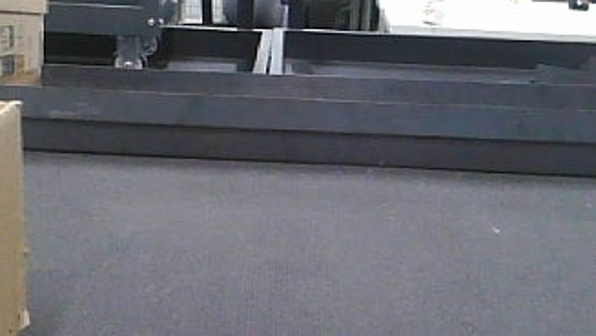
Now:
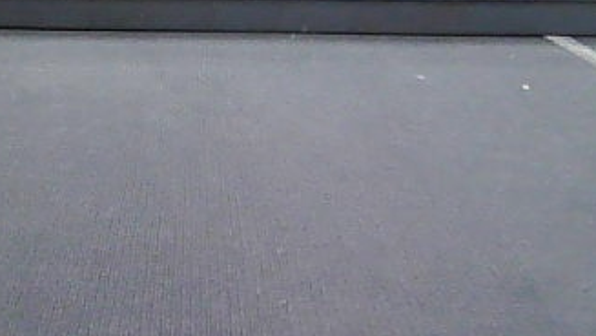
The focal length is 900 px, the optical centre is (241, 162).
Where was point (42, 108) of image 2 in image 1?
[130, 260]
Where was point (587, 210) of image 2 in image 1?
out of view
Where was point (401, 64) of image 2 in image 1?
[477, 213]
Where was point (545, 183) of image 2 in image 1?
out of view
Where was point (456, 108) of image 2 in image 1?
[530, 274]
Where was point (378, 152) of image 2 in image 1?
[451, 331]
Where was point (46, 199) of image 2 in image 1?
out of view
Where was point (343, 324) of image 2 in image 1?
out of view
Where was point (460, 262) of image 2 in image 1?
out of view
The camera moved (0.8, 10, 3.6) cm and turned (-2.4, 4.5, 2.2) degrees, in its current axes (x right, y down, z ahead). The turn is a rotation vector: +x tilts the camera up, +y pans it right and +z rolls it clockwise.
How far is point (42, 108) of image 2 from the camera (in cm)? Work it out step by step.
Same point in image 1: (130, 260)
Lens distortion: small
Corrected for the turn = (130, 260) rotated by (2.4, -4.5, -2.2) degrees = (61, 229)
Disparity in y = 229 − 108 = 121 px
Pixels from centre = 229 − 162 = 67 px
Depth = (focal length × move down − pixels from centre × move ahead) ÷ disparity = (900 × 10 − 67 × 3.6) ÷ 121 = (9000 − 241.2) ÷ 121 = 8758.8 ÷ 121 = 72.4 cm
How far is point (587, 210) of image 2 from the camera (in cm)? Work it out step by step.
Same point in image 1: out of view, so can't triangulate
Estimated depth ≈ 57.1 cm
